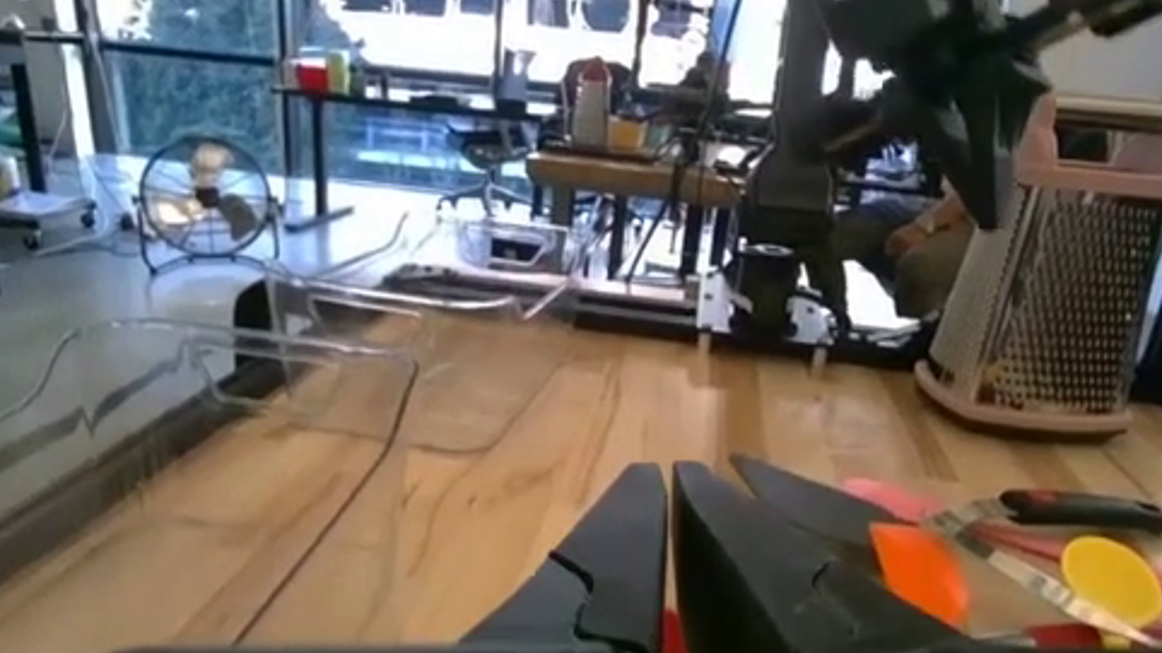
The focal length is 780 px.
Assuming grippers parked at each side edge of the image and the closer one picks things up, will the right gripper pick up the desk fan?
[A] no
[B] yes
Answer:
A
Which half of the picture would contain the desk fan, left or right, after a flip that keeps the left and right edges where they are?
[A] left
[B] right
Answer:
A
